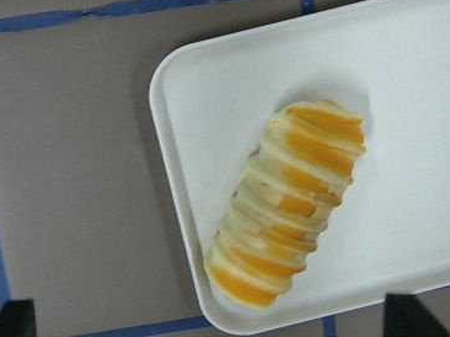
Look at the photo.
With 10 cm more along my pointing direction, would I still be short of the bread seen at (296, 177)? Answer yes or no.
yes
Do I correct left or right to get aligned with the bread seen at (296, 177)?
right
